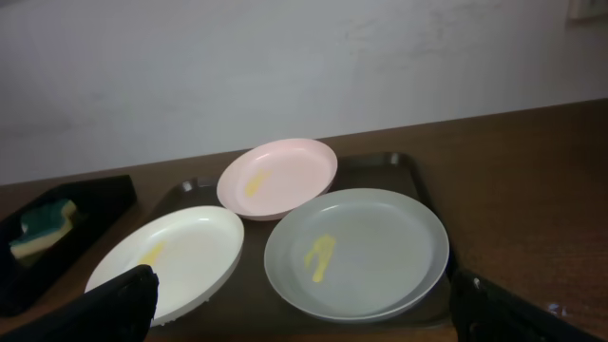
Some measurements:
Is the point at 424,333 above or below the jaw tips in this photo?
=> below
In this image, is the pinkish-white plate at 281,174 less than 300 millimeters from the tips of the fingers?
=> no
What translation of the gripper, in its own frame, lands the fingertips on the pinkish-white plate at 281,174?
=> left by 35 millimeters, down by 145 millimeters and forward by 384 millimeters
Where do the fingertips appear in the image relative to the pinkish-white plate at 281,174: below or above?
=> below
